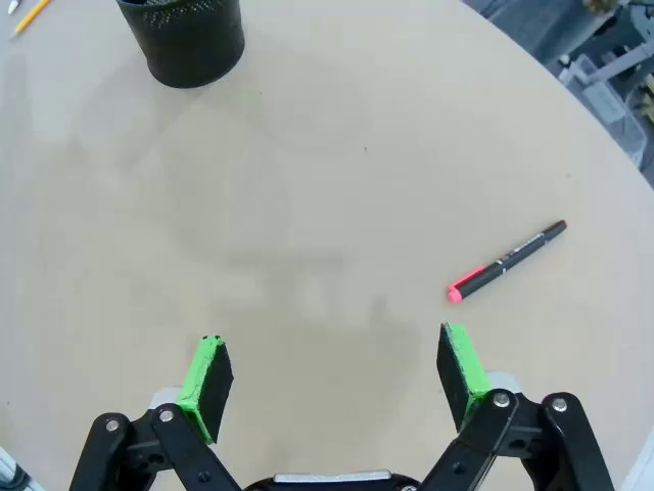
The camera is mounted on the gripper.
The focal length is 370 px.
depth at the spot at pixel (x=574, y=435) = 7.1 centimetres
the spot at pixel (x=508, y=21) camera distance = 78.1 centimetres
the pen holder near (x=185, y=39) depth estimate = 19.4 centimetres
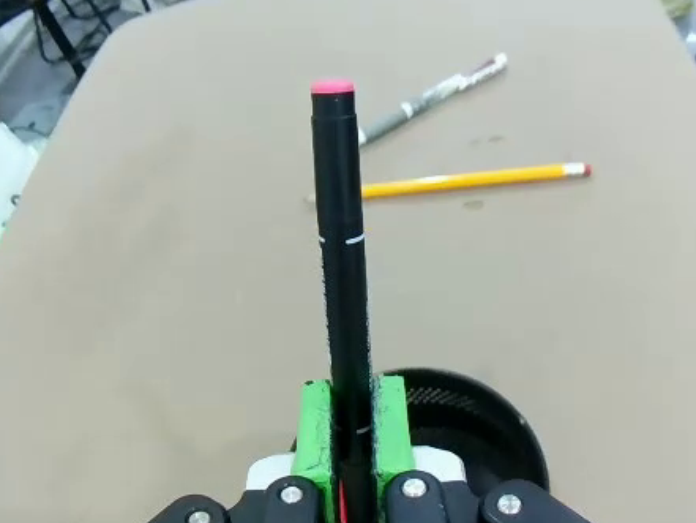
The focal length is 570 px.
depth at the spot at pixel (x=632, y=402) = 24.6 centimetres
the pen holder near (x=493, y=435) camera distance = 17.9 centimetres
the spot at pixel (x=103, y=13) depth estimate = 241.4 centimetres
